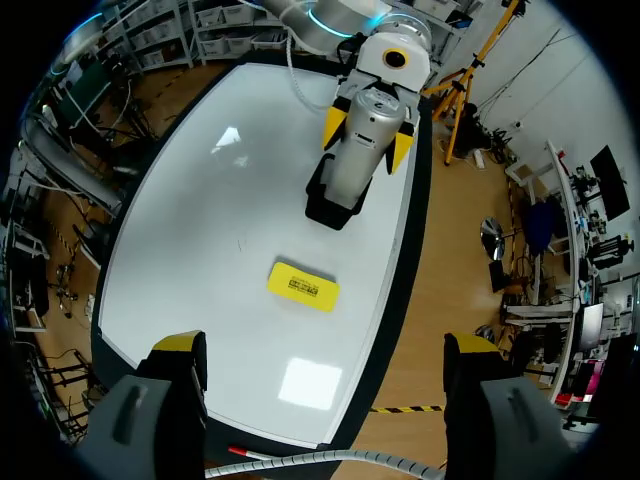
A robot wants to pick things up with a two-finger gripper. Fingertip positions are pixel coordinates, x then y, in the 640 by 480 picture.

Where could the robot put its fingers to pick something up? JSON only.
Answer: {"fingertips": [[296, 307], [310, 268]]}

